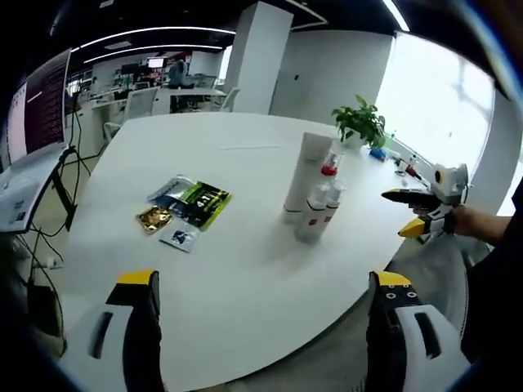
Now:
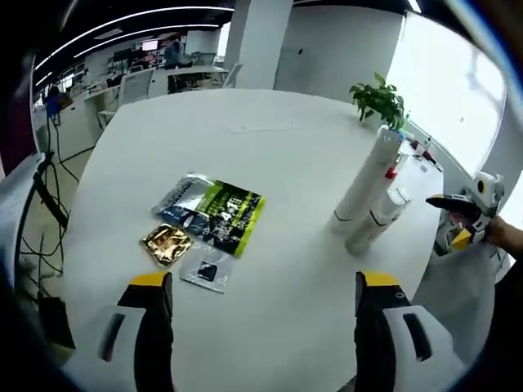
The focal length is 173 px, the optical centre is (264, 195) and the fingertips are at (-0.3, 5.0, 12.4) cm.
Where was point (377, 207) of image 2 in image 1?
[311, 196]
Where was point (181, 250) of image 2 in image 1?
[164, 223]
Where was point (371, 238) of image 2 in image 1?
[312, 223]
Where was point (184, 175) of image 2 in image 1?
[174, 176]
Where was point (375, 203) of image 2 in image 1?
[309, 193]
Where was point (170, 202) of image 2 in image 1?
[162, 193]
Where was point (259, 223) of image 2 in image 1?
[225, 210]
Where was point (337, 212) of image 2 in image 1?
[285, 205]
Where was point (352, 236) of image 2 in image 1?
[299, 224]
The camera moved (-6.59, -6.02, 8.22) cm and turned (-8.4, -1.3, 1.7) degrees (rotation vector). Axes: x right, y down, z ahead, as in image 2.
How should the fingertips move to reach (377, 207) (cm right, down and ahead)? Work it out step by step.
Same point in image 1: (311, 196)
Lens distortion: too large to triangulate
Depth by eye ≈ 19.5 cm
Right of the camera ≈ 15.0 cm
Down from the camera ≈ 1.6 cm
From the fingertips = (right, down, depth) - fingertips = (15.0, 1.6, 19.5) - (-0.3, 5.0, 12.4) = (15.3, -3.4, 7.1) cm
If I closed now, would that point be between the fingertips? no
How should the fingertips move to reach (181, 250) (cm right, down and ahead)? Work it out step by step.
Same point in image 1: (164, 223)
Lens distortion: large, but it mostly cancels out here
Without the rotation = (164, 223) rotated by (8.4, 1.3, -1.7) degrees = (171, 200)
Shift in y = 200 - 250 = -50 px
Pixels from centre = 200 - 195 = 5 px
Depth = (focal length · move down - pixels from centre · move ahead) / shift = (173 · (-6.02) - 5 · 8.22) / (-50) = (-1041.46 - 41.1) / (-50) = -1082.56 / (-50) = 21.7 cm
Right of the camera ≈ -11.8 cm
Down from the camera ≈ 7.8 cm
From the fingertips = (right, down, depth) - fingertips = (-11.8, 7.8, 21.7) - (-0.3, 5.0, 12.4) = (-11.5, 2.8, 9.3) cm
If I closed now, would that point be between the fingertips? no
